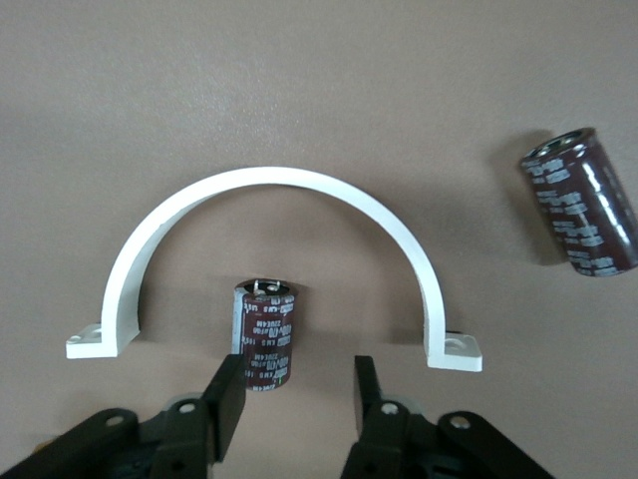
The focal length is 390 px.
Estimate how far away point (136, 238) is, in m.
0.175
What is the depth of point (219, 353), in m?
0.207
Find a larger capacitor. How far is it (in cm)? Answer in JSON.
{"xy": [580, 205], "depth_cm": 16.3}
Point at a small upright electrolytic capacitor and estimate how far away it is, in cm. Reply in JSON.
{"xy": [267, 334], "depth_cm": 17.5}
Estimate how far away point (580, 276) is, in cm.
19.6
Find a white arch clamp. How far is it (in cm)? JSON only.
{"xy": [270, 177], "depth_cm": 16.5}
